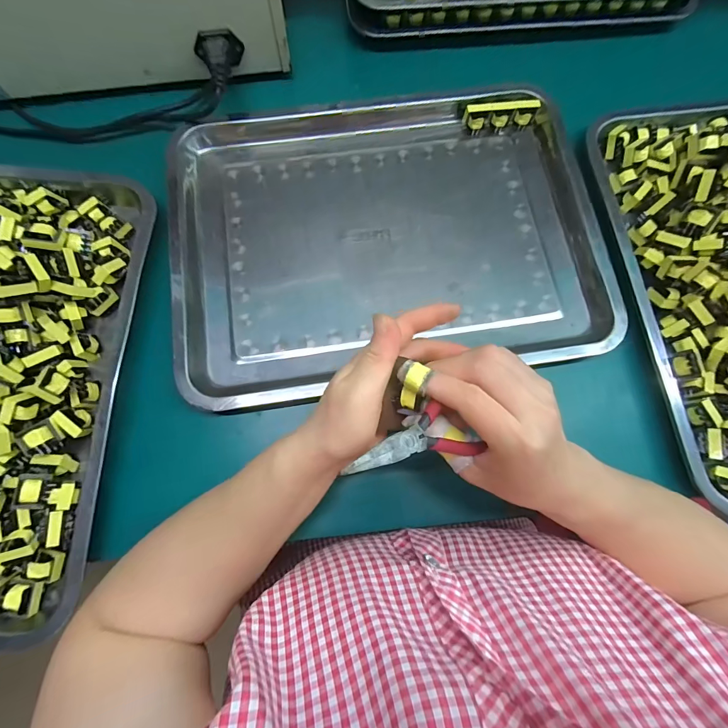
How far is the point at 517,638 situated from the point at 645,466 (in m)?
0.227

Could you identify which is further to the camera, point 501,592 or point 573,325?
point 573,325

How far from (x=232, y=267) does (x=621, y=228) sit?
36.6cm

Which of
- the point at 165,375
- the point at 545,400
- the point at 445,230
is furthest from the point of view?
the point at 445,230

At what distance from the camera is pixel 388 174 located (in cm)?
37.8

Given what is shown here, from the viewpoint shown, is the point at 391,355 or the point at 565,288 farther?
the point at 565,288

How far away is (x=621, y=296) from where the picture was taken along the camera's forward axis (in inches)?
12.87

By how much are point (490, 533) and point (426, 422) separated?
13.1cm

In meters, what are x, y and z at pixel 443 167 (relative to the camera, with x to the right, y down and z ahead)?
(0.082, -0.202, 0.377)

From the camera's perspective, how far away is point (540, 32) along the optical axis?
0.438m

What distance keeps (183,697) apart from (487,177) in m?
0.467

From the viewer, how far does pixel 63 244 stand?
307 millimetres

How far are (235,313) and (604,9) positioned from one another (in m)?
0.524

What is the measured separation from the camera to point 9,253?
282 mm

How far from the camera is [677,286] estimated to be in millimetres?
330

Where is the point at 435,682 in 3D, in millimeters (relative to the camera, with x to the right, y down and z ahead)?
(31, 139, 159)

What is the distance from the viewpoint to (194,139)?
1.175ft

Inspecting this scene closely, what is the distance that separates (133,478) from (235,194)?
278mm

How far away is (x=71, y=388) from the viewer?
0.293m

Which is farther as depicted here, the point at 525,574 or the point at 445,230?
the point at 445,230

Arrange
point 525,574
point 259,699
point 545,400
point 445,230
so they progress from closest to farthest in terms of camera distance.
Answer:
1. point 259,699
2. point 545,400
3. point 525,574
4. point 445,230

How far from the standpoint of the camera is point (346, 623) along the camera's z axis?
19.8 centimetres

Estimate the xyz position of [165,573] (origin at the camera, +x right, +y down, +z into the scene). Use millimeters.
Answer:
(-127, 135, 235)
